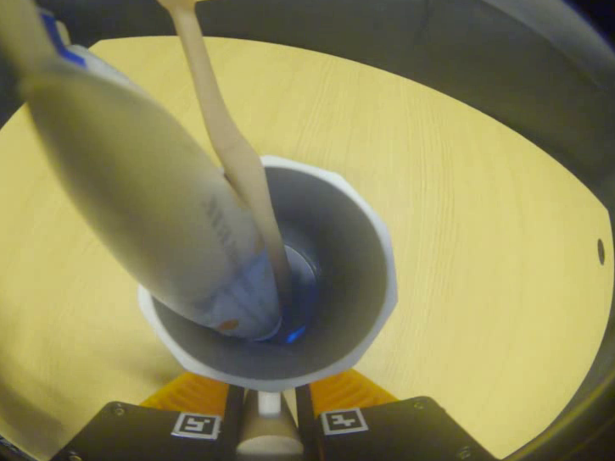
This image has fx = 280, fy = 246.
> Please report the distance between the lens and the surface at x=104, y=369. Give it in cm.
Looks like 12.3 cm.
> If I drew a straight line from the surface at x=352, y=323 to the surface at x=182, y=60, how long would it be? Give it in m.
My estimate is 0.350 m.
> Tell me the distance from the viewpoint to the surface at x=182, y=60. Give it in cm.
It's 24.4 cm away.
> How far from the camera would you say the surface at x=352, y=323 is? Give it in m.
The surface at x=352, y=323 sits about 0.085 m away.
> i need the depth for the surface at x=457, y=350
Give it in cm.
Approximately 17.4 cm.
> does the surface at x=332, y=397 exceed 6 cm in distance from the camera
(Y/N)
Y
